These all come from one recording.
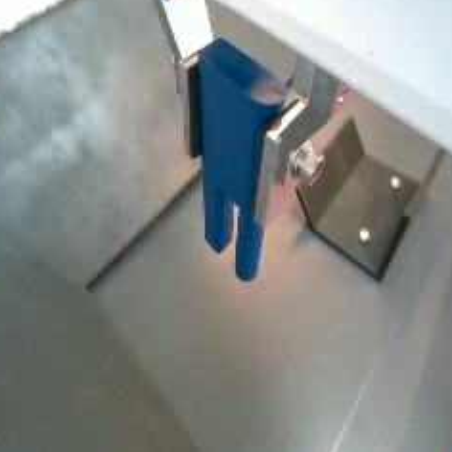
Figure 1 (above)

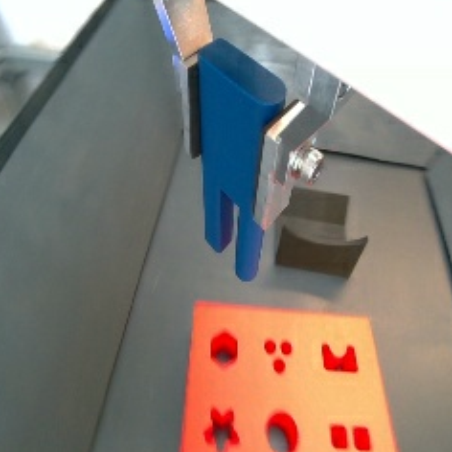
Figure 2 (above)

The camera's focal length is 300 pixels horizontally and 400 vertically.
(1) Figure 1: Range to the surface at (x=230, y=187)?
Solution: 14.6 cm
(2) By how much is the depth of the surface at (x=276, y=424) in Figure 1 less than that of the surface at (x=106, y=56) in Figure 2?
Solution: 26.3 cm
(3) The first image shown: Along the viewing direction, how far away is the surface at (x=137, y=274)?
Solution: 32.6 cm
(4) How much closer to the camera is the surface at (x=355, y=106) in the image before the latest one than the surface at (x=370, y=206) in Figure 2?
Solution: 11.6 cm
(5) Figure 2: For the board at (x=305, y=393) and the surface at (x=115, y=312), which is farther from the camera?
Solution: The surface at (x=115, y=312)
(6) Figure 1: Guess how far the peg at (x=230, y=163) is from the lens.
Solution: 13.7 cm
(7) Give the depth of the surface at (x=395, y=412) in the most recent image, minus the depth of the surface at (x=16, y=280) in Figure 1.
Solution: 13.0 cm
